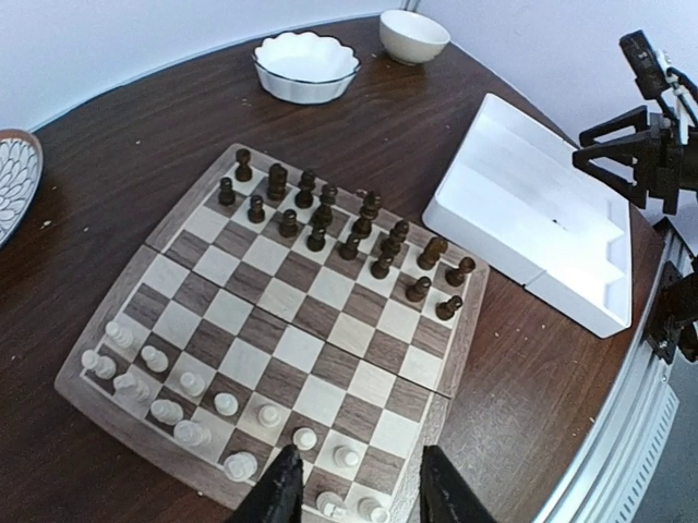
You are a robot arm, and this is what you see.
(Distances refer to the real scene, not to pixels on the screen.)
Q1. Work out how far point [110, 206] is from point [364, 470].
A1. 33.8 cm

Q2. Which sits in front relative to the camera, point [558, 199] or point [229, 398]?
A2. Point [229, 398]

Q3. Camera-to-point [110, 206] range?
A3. 31.0 cm

